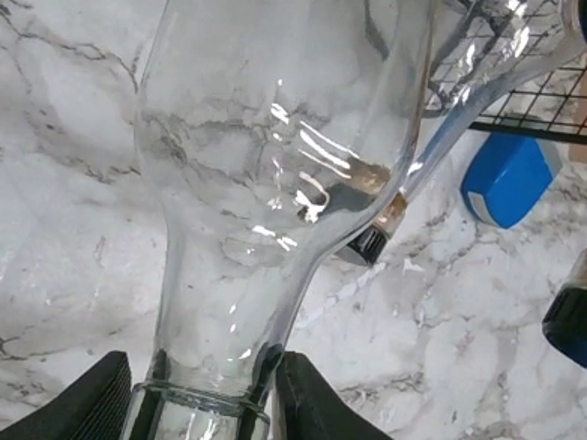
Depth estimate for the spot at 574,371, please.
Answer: The spot at 574,371 sits about 51 cm away.
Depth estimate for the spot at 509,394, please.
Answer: The spot at 509,394 sits about 46 cm away.
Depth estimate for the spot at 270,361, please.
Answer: The spot at 270,361 sits about 13 cm away.
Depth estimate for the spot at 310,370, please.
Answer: The spot at 310,370 sits about 13 cm away.
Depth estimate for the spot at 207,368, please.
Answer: The spot at 207,368 sits about 12 cm away.
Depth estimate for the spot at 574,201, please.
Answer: The spot at 574,201 sits about 44 cm away.
